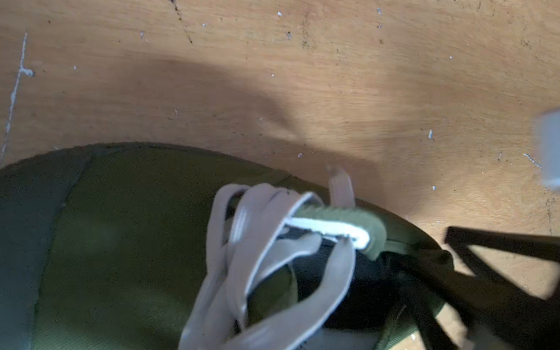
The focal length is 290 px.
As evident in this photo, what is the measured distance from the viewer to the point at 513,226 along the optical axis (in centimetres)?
33.8

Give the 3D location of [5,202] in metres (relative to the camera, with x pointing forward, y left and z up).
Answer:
(0.104, 0.112, -0.010)

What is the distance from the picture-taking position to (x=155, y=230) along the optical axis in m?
0.121

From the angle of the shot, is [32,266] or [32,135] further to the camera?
[32,135]

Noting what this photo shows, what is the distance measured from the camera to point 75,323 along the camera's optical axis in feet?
0.350

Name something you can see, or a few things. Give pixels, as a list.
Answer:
- shoe [122, 263]

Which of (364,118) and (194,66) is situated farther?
(364,118)

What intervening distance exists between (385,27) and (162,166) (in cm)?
20.9

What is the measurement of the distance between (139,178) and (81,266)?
4.1cm

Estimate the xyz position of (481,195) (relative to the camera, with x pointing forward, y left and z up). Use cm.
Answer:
(30.9, -20.0, -2.0)

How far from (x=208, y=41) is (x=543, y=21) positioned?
15.95 inches

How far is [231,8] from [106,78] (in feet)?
0.282

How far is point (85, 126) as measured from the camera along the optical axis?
0.138m

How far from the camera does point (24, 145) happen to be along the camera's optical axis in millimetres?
125

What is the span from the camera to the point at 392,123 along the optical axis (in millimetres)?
248

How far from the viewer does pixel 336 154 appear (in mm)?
219

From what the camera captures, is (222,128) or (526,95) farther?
(526,95)

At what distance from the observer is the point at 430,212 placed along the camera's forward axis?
270 millimetres
